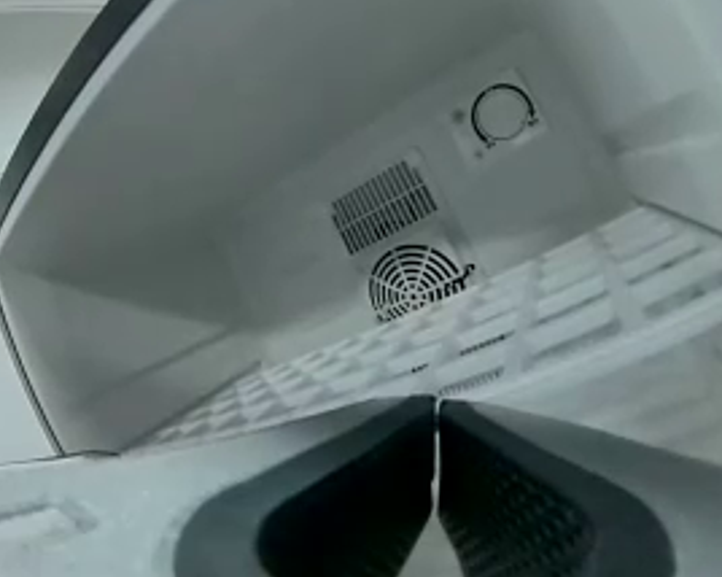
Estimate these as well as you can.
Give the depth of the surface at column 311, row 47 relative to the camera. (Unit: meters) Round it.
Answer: approximately 0.17m
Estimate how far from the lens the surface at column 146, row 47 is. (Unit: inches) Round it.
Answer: approximately 5in
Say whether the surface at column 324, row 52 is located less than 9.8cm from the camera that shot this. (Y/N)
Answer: N
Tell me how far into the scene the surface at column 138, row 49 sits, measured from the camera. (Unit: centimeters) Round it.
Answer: approximately 13cm
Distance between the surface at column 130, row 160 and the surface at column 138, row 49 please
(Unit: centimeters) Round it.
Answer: approximately 8cm
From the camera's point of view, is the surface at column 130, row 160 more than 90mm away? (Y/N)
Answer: Y
